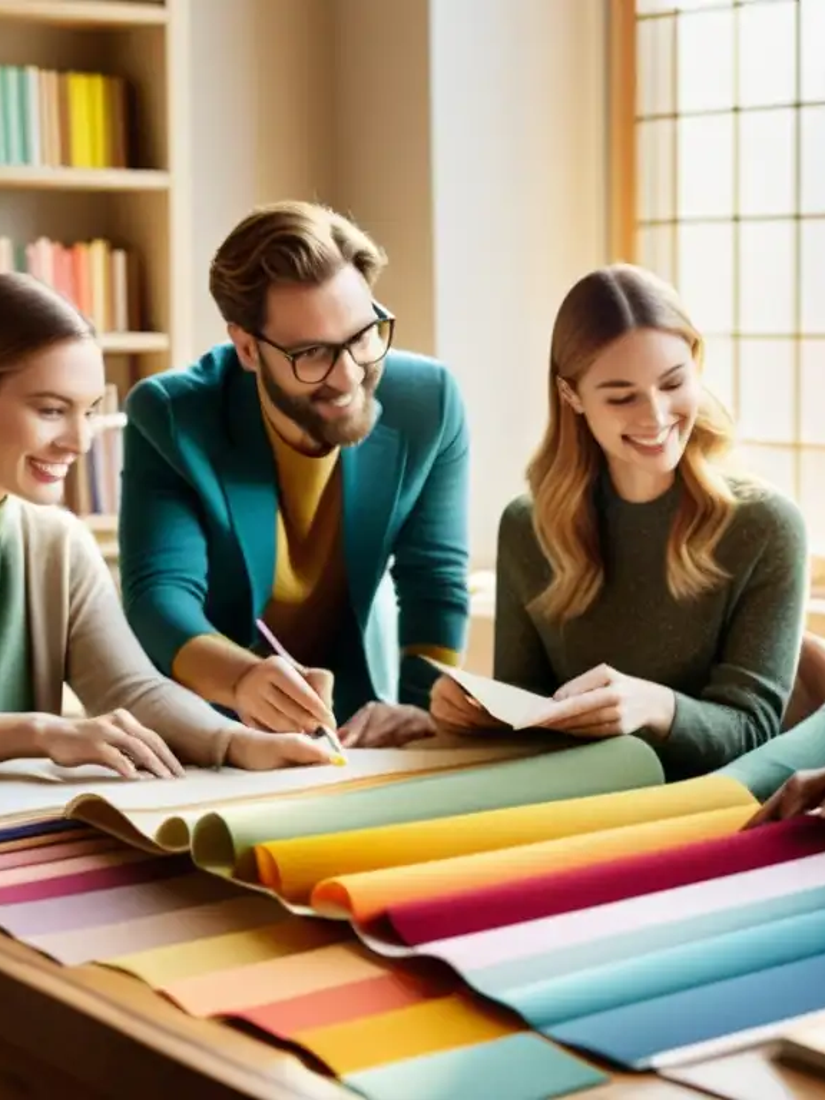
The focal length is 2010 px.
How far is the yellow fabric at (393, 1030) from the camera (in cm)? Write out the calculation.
Endpoints: (294, 1041), (520, 1024)
Actual span ≈ 14.3 cm
Span in the image = √((520 − 294)² + (1041 − 1024)²) = 227 px
Depth = focal length × actual span ÷ span in the image = 2010 × 14.3 ÷ 227 = 126.6 cm
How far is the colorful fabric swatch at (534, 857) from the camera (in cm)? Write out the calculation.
Endpoints: (317, 908), (740, 829)
Actual span ≈ 34.3 cm
Span in the image = √((740 − 317)² + (908 − 829)²) = 430 px
Depth = focal length × actual span ÷ span in the image = 2010 × 34.3 ÷ 430 = 160.3 cm
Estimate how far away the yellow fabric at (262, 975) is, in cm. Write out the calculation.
Endpoints: (174, 1003), (377, 958)
Actual span ≈ 14.3 cm
Span in the image = √((377 − 174)² + (1003 − 958)²) = 208 px
Depth = focal length × actual span ÷ span in the image = 2010 × 14.3 ÷ 208 = 138.2 cm
